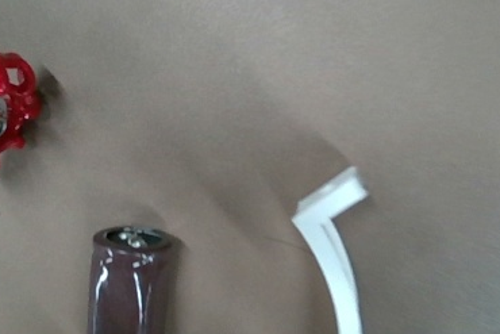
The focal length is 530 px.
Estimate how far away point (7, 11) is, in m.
0.206
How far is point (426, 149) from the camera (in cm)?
18.8
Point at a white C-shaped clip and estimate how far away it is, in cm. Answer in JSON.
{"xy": [347, 317], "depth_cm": 17.9}
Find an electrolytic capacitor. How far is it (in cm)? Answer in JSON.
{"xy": [131, 311], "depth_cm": 19.3}
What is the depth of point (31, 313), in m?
0.228
